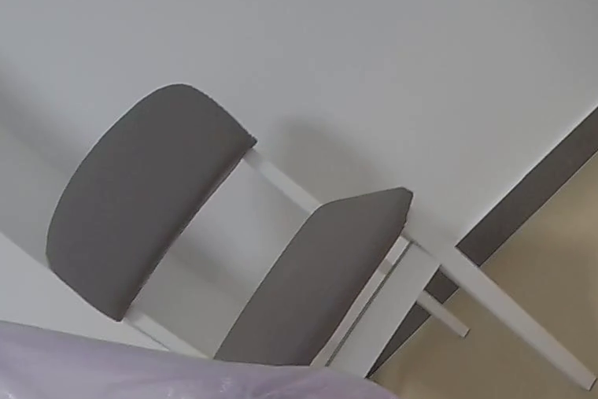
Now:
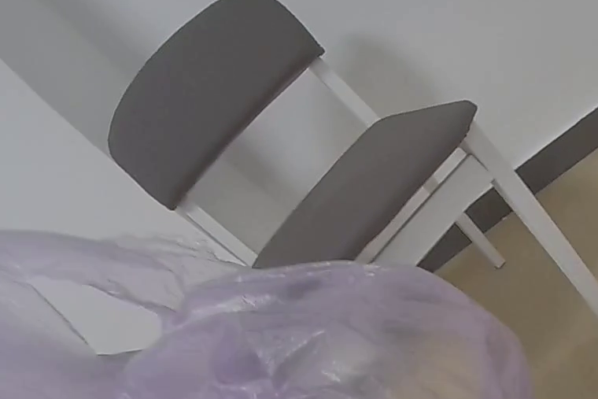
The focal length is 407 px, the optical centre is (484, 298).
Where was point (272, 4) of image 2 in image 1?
[199, 97]
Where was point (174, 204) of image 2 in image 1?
[119, 314]
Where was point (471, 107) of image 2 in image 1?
[407, 193]
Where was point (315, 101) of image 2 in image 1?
[254, 191]
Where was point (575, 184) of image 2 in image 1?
[527, 243]
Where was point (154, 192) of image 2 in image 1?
[98, 304]
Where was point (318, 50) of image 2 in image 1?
[250, 141]
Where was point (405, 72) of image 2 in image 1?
[343, 152]
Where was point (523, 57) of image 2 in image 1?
[459, 122]
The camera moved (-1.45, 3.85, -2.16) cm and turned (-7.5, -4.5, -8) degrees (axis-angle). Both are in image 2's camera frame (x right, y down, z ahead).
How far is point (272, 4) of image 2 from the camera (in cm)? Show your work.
Match in image 1: (199, 97)
Lens distortion: too large to triangulate
Estimated depth: about 54.5 cm
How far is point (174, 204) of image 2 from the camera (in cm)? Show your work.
Match in image 1: (119, 314)
Lens distortion: too large to triangulate
Estimated depth: about 58.3 cm
